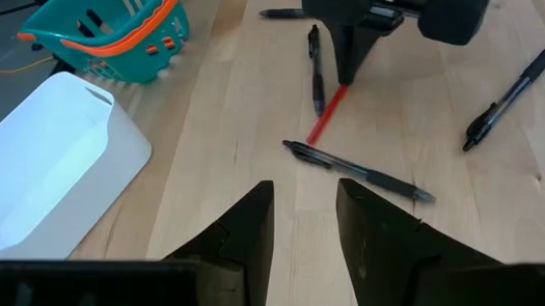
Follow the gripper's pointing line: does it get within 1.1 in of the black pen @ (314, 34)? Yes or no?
no

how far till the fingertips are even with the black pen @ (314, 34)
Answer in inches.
13

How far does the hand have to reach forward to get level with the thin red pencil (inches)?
10

